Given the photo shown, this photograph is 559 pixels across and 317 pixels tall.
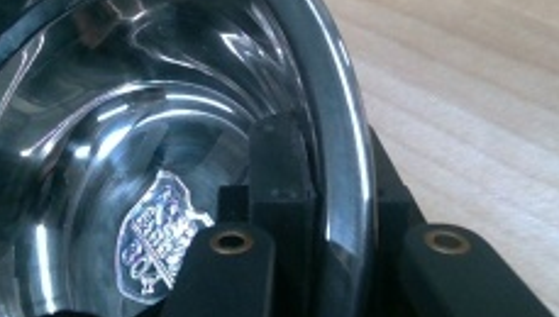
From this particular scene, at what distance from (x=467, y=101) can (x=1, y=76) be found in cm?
13.2

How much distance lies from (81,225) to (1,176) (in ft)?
0.086

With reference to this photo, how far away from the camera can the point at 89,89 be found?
144 millimetres

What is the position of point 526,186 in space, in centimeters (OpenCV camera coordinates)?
(6.5, 0.7, 14.3)

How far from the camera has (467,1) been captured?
17.0cm

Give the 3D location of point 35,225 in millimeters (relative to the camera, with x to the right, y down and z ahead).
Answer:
(-68, 19, 147)

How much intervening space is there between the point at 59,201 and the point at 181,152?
0.132ft

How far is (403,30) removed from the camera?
6.90 inches

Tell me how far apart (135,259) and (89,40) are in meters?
0.058

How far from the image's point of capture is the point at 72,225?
147mm

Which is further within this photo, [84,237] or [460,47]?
[460,47]

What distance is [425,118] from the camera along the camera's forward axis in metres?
0.161

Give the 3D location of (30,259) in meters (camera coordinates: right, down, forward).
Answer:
(-0.069, 0.028, 0.146)

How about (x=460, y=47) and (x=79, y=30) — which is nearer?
(x=79, y=30)

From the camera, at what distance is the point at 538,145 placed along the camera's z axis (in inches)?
5.73

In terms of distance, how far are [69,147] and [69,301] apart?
0.042 metres

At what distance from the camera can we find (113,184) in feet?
0.477

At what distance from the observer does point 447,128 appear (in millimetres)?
157

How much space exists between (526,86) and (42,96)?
137 millimetres

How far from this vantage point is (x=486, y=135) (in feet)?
0.499
